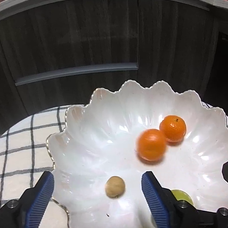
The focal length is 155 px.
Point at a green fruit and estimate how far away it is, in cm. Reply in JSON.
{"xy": [183, 195], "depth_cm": 14.2}
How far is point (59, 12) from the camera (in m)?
0.445
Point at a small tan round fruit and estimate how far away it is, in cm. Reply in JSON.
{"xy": [115, 187], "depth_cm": 18.1}
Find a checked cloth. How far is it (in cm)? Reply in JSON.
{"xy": [11, 159], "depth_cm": 26.0}
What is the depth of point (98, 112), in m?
0.257
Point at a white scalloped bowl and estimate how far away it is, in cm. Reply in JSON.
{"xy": [99, 124], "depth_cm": 25.8}
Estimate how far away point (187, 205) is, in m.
0.069
